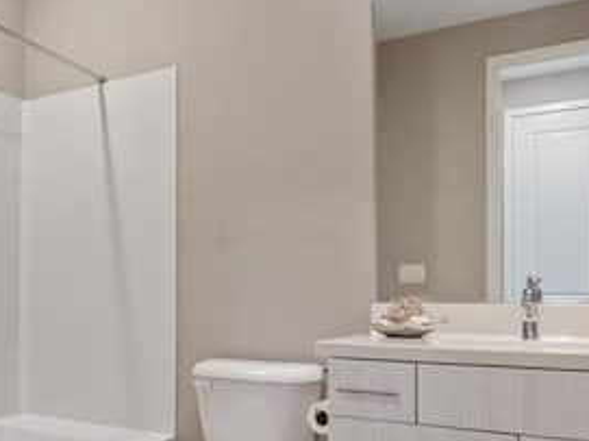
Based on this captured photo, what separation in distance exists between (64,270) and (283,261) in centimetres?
103

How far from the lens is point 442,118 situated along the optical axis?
91.0 inches

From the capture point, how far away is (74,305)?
2748 mm

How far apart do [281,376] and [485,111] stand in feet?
3.45

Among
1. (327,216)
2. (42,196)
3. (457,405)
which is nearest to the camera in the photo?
(457,405)

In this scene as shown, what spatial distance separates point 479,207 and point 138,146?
133cm

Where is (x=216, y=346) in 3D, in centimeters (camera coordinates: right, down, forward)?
(-30, 48, 248)

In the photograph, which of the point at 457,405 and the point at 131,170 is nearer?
the point at 457,405

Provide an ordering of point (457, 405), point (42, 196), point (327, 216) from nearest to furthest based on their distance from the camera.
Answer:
point (457, 405) → point (327, 216) → point (42, 196)

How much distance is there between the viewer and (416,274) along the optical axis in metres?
2.25

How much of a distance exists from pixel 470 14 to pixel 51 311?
196 centimetres

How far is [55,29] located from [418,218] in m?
1.83

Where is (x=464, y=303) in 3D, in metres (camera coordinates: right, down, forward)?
(0.52, 0.27, 2.18)

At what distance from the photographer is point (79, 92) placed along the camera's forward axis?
2.87m

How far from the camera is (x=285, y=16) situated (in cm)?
253

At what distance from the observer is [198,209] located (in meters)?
2.58

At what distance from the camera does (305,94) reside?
246cm

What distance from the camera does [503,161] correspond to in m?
2.22

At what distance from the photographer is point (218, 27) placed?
2.63 metres

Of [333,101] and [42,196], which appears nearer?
[333,101]

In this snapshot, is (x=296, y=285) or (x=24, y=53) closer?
(x=296, y=285)

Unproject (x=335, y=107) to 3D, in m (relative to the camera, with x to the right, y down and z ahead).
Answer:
(0.12, -0.37, 2.41)

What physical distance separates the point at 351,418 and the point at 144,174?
4.67 feet
